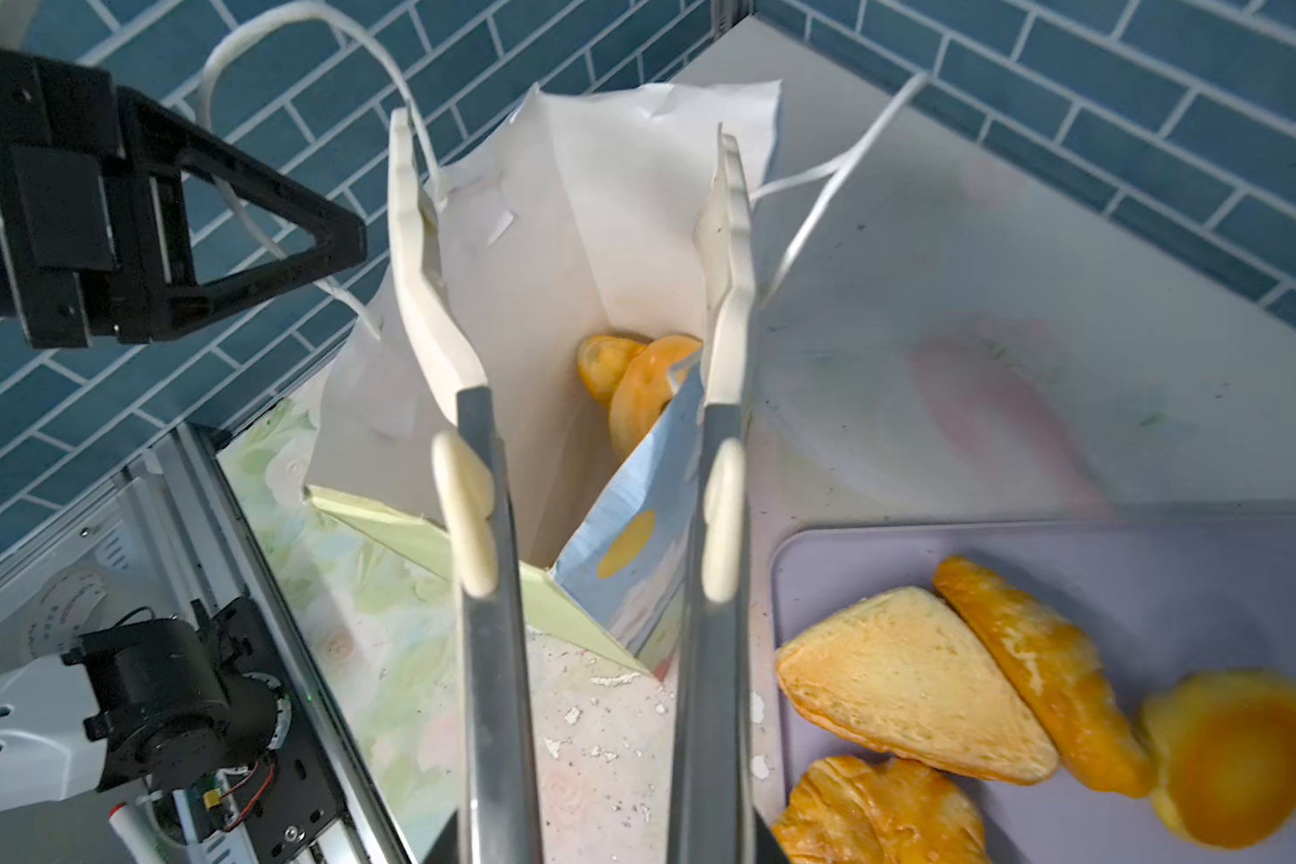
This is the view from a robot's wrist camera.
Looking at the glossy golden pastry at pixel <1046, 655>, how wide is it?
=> Approx. 4.6 cm
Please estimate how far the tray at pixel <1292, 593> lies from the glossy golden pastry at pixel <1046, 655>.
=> Approx. 19.3 cm
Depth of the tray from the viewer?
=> Approx. 36.6 cm
